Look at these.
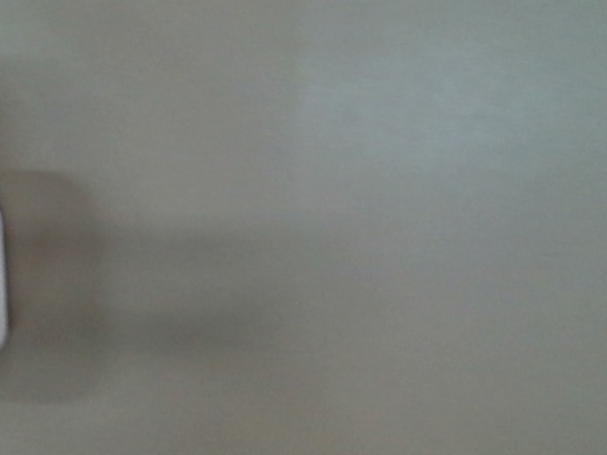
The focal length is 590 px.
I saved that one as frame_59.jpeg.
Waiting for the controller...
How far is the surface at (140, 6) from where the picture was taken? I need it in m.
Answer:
around 0.551 m
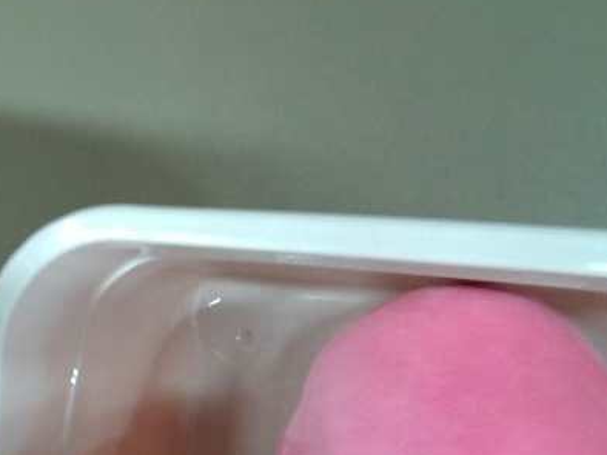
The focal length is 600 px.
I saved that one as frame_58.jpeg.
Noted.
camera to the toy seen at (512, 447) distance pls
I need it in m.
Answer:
around 0.193 m
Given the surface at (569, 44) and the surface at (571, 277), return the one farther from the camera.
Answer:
the surface at (569, 44)
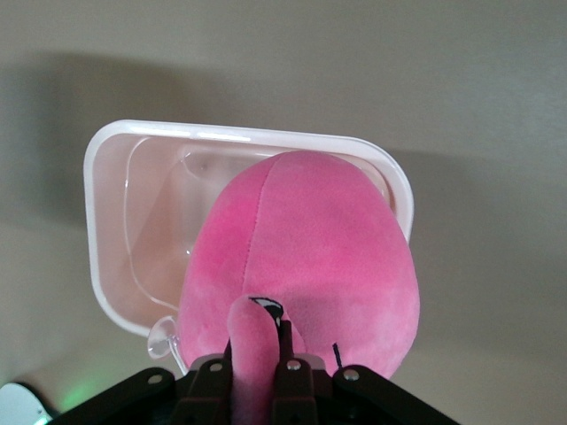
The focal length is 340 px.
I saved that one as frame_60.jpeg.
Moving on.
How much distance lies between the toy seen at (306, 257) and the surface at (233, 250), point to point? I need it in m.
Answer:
around 0.038 m
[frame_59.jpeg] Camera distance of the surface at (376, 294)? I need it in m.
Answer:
around 0.576 m
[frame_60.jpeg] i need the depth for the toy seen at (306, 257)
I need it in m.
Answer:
around 0.176 m
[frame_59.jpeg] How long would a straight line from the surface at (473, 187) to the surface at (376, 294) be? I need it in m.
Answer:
around 0.133 m
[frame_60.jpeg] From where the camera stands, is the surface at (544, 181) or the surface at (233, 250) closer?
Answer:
the surface at (233, 250)
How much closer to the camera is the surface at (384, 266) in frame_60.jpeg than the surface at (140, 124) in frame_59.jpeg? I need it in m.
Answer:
0.383 m
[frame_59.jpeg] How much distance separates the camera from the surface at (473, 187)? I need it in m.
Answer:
around 0.563 m
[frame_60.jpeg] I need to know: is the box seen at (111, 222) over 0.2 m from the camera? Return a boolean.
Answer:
true
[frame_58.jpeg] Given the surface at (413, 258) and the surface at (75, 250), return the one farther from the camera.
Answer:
the surface at (75, 250)
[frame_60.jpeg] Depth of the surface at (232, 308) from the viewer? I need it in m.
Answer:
around 0.139 m
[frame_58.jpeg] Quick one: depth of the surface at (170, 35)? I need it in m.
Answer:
around 0.346 m
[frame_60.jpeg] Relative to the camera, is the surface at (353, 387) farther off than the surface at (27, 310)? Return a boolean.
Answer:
false
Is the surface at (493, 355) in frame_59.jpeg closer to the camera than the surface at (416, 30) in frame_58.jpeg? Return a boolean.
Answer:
false
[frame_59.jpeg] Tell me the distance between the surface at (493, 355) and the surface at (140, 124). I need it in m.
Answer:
around 0.406 m
